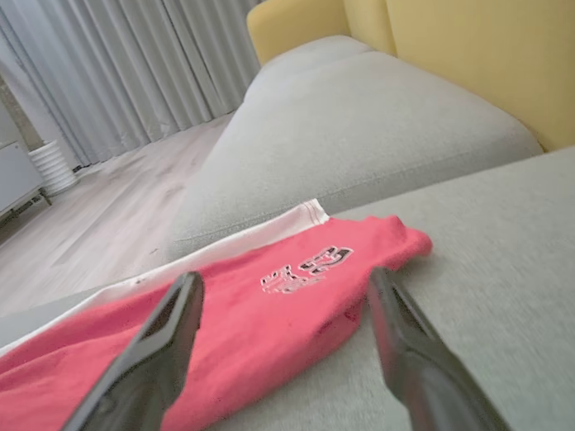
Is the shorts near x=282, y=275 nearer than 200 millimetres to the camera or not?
No.

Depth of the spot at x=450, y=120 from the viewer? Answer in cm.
Roughly 59.4 centimetres.

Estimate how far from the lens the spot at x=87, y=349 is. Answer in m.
Roughly 0.240 metres.

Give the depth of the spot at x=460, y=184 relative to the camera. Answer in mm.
Roughly 362 millimetres.

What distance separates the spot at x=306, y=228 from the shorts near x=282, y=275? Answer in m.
Roughly 0.085 metres.

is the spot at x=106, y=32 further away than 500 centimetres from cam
No.

